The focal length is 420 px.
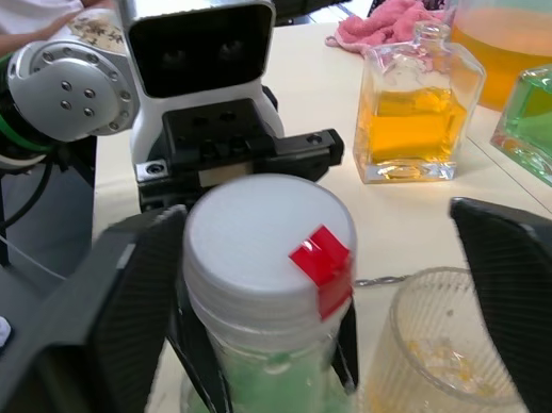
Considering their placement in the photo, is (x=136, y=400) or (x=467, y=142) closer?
(x=136, y=400)

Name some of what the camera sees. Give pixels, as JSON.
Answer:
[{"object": "glass", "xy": [449, 368]}]

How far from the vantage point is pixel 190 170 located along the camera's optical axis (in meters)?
0.14

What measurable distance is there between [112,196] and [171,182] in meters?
0.26

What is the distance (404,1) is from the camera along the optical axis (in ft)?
2.06

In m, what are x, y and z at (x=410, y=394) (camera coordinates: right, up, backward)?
(0.061, -0.085, -0.192)

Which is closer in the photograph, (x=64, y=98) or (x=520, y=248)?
(x=520, y=248)

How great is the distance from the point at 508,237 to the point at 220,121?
3.90 inches

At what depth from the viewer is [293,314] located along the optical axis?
8.7cm

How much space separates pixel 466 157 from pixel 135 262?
1.430 feet

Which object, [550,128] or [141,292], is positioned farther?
[550,128]

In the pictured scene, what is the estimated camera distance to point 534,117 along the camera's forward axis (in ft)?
1.31

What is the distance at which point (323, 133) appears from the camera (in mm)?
159

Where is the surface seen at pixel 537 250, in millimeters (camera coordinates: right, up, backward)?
(44, -7, -70)

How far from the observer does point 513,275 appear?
0.08 metres

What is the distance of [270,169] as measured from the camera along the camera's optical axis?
0.15 m

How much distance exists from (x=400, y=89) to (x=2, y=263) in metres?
1.34

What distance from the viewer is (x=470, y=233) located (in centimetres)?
9.1
